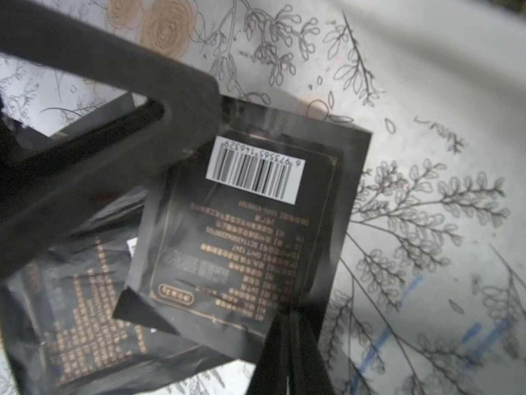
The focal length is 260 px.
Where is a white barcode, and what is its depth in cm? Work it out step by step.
Location: (257, 170)
Edges: (210, 157), (299, 182)
Size in pixels = √((299 - 210)² + (182 - 157)²) = 92 px
True size ≈ 3.5 cm
Depth = focal length × true size / size in pixels = 260 × 3.5 / 92 = 9.9 cm
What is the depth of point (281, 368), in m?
0.07
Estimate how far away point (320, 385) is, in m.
0.06
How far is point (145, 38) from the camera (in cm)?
14.2
